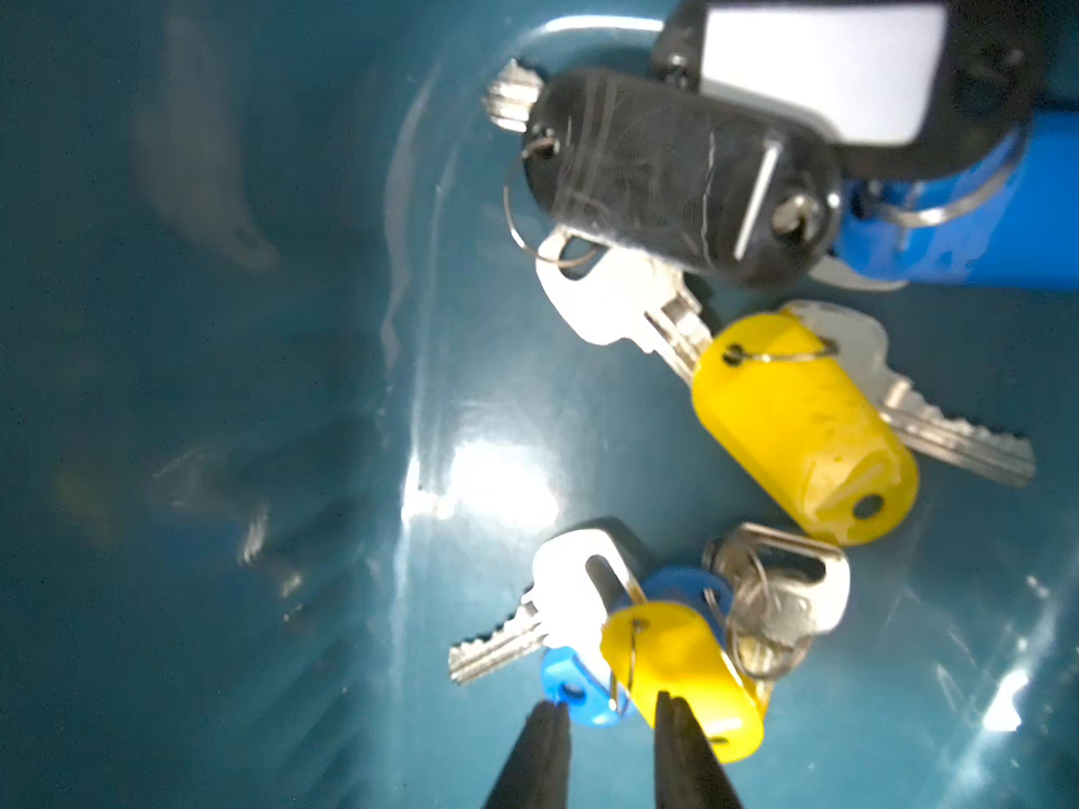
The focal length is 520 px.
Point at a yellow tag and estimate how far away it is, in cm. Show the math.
Position in the image: (787, 414)
Endpoints: (718, 337), (898, 523)
Apparent size = sqrt((898 - 718)**2 + (523 - 337)**2) = 259 px
Actual size ~ 4.7 cm
Depth = focal length * actual size / apparent size = 520 * 4.7 / 259 = 9.4 cm
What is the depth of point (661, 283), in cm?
8.8
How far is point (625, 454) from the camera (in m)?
0.10
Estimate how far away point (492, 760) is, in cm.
13.1
